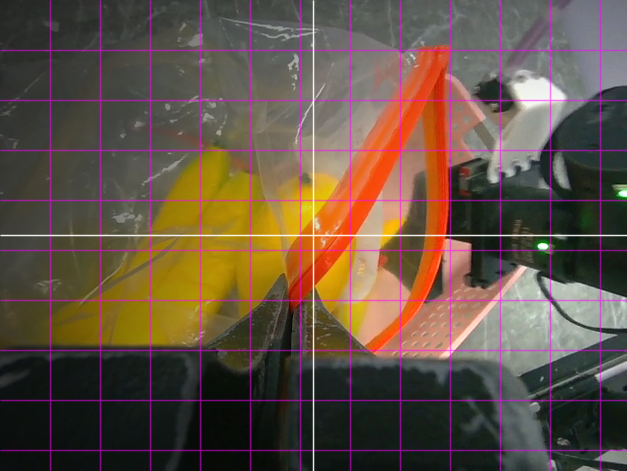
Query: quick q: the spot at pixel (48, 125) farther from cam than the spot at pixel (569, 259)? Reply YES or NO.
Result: YES
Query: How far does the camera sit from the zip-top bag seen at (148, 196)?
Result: 0.311 m
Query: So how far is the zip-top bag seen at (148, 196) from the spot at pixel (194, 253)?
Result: 0.090 m
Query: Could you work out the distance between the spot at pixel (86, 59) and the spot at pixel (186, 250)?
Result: 0.234 m
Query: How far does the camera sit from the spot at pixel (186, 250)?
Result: 0.258 m
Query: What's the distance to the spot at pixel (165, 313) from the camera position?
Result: 0.236 m
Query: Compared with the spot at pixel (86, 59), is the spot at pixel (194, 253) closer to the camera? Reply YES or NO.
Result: YES
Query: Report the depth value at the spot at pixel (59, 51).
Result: 0.346 m
